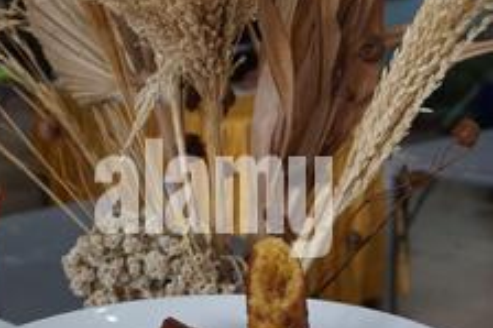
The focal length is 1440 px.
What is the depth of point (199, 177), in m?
0.823
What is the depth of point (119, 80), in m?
0.836
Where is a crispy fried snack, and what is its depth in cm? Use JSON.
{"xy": [274, 300], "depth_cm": 73.0}
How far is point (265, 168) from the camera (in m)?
0.819
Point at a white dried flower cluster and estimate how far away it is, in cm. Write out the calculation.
Position in the image: (146, 269)
Endpoints: (62, 263), (243, 271)
Size in pixels = sqrt((243 - 62)**2 + (271 - 263)**2) = 181 px
Actual size ~ 10.3 cm
Depth = focal length * actual size / size in pixels = 1440 * 10.3 / 181 = 81.9 cm
